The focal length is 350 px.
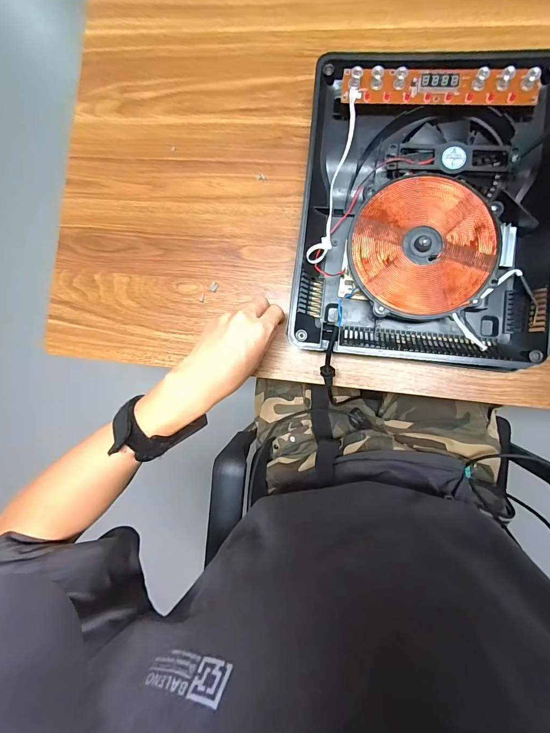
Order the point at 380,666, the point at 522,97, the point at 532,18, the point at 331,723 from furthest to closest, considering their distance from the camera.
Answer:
1. the point at 532,18
2. the point at 522,97
3. the point at 380,666
4. the point at 331,723

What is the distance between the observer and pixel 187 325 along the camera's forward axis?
0.470 metres

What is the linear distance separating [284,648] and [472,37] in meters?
0.680

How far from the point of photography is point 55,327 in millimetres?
500

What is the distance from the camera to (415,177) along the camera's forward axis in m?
0.371

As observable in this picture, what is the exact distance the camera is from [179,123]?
0.467 m

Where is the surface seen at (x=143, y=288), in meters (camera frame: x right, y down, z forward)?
(-0.177, -0.108, 0.477)

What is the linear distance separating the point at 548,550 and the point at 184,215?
64.1 centimetres

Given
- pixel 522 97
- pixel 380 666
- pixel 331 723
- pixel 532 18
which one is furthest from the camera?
pixel 532 18

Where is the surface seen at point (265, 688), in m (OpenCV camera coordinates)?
(-0.005, 0.181, 0.208)

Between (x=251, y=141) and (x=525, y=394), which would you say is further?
(x=251, y=141)

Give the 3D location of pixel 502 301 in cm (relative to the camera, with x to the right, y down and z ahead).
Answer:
(26.4, -7.7, 38.6)

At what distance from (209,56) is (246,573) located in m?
0.625

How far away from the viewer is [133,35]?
47.2cm

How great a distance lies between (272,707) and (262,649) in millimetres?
29

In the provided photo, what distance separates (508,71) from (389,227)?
0.203m

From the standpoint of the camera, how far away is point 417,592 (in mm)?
274

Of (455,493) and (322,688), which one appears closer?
(322,688)

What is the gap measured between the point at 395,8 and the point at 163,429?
1.991 ft

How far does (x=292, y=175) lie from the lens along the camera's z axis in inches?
17.59

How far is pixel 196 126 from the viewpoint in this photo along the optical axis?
0.463 m

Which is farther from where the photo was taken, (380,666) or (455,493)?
(455,493)

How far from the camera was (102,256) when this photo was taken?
487 mm
